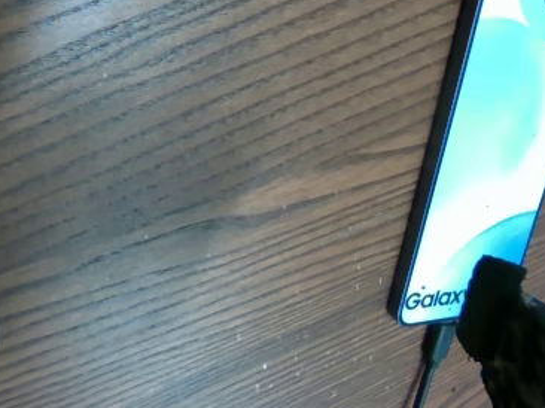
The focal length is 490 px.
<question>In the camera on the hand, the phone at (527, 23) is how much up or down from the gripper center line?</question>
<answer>Looks like 3 cm up.</answer>
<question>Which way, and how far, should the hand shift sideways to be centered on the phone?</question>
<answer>Probably 13 cm right.</answer>
